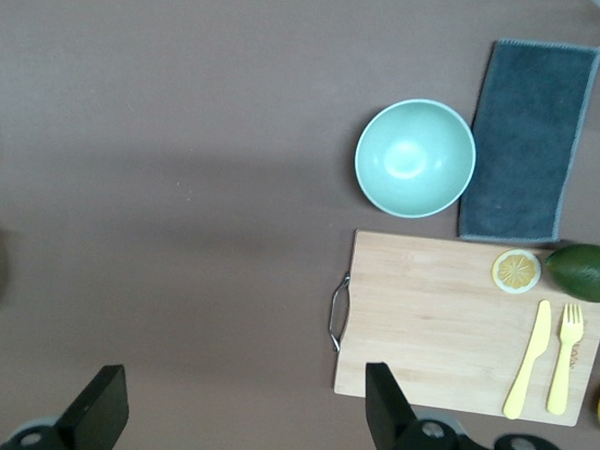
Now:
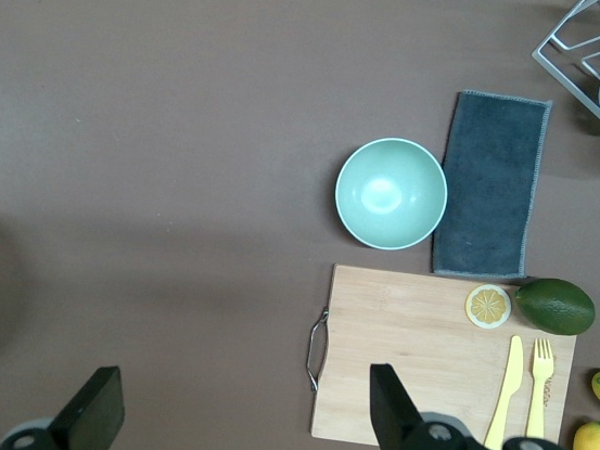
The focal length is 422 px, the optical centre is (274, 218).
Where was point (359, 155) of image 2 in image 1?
[381, 119]
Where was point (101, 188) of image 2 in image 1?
[120, 159]
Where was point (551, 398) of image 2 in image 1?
[578, 361]
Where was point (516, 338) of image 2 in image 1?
[545, 303]
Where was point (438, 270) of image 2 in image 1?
[464, 235]
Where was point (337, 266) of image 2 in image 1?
[359, 232]
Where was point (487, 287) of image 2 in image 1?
[516, 252]
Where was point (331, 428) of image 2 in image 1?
[353, 386]
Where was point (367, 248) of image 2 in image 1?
[389, 215]
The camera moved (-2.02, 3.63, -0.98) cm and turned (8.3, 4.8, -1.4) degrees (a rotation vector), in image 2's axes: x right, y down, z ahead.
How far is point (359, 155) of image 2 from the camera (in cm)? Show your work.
Same point in image 1: (381, 119)
Lens distortion: small
With the camera's turn undone = (381, 119) rotated by (-8.3, -4.8, 1.4) degrees = (344, 185)
Parallax in y = 185 - 155 = 30 px
Pixels from centre = 185 - 218 = -33 px
Depth = (focal length * move down - pixels from centre * move ahead) / parallax = (422 * 3.63 - (-33) * (-0.98)) / 30 = (1531.86 - 32.34) / 30 = 1499.52 / 30 = 50.0 cm
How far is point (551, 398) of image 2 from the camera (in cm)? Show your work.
Same point in image 1: (578, 361)
Lens distortion: small
With the camera's turn undone = (578, 361) rotated by (-8.3, -4.8, 1.4) degrees = (539, 430)
Parallax in y = 430 - 398 = 32 px
Pixels from centre = 430 - 218 = 212 px
Depth = (focal length * move down - pixels from centre * move ahead) / parallax = (422 * 3.63 - 212 * (-0.98)) / 32 = (1531.86 - (-207.76)) / 32 = 1739.62 / 32 = 54.4 cm
